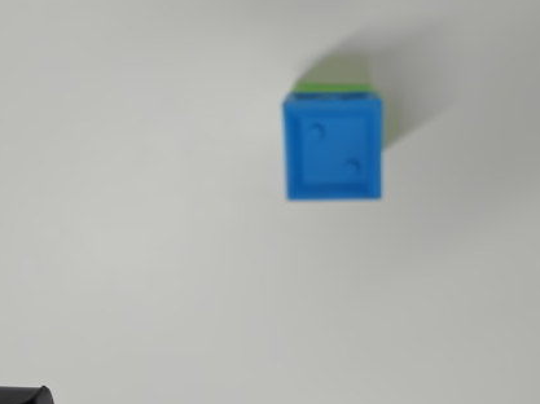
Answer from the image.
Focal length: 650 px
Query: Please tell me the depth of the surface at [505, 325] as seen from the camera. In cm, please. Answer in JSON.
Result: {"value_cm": 48.3}
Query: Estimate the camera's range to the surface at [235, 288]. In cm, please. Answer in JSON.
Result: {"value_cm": 49.6}
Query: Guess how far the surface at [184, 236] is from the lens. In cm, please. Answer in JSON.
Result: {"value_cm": 48.9}
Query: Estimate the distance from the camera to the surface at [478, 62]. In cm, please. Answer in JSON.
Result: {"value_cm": 43.9}
